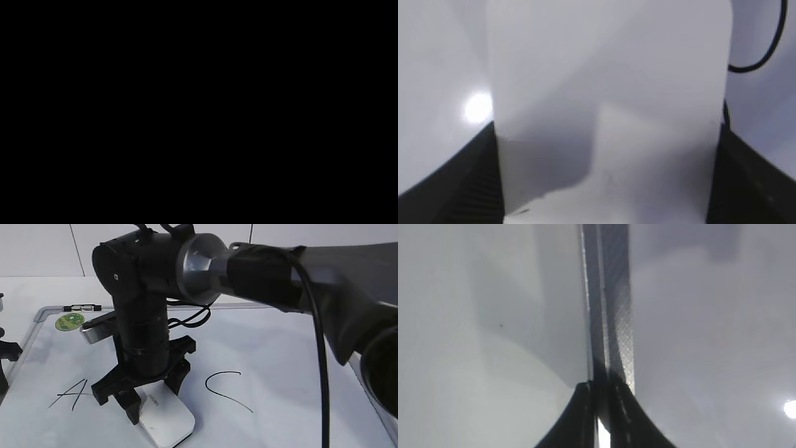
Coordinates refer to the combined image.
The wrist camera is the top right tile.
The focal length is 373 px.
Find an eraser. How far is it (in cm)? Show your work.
Location: (607, 71)
Opposite edges: (493, 107), (722, 107)
Size in pixels = 722 - 493 = 229 px
Real size ~ 6.2 cm
Depth = focal length * real size / size in pixels = 373 * 6.2 / 229 = 10.1 cm
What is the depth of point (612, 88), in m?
0.101
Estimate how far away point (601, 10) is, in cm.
9.6
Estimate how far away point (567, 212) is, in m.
0.110
